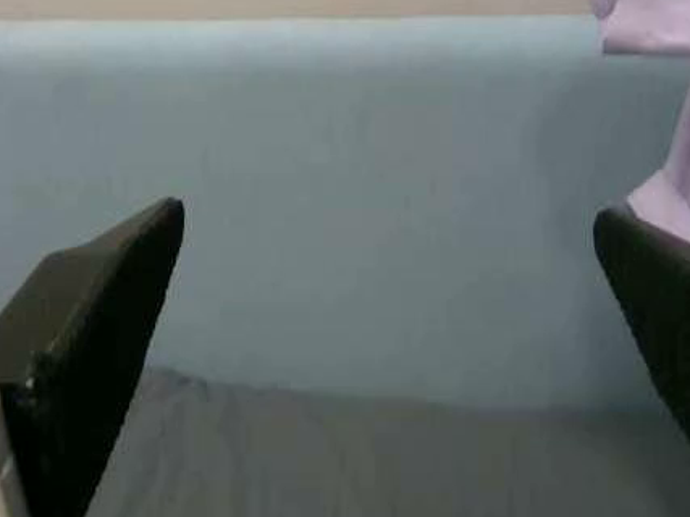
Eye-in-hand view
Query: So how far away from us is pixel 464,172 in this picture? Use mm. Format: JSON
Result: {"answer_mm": 622}
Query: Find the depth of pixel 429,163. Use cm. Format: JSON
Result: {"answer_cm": 62.5}
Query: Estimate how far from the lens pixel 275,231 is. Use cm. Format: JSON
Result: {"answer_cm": 67.6}
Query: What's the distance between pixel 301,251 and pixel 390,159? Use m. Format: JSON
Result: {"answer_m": 0.146}
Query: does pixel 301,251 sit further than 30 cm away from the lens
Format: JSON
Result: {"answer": true}
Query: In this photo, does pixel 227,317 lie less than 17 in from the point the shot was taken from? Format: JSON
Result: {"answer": false}
